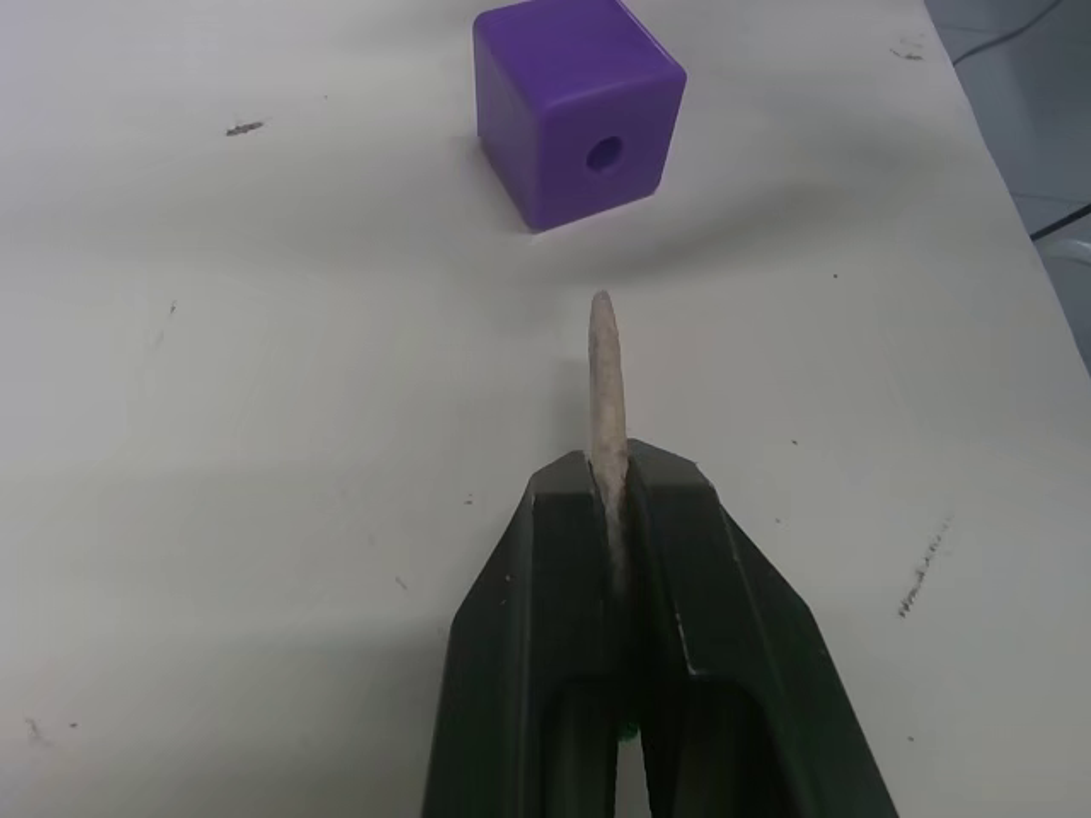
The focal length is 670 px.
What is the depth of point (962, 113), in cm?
15.2
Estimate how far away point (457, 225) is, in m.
0.13
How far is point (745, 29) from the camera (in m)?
0.16
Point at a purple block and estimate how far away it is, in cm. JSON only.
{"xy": [578, 111], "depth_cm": 11.1}
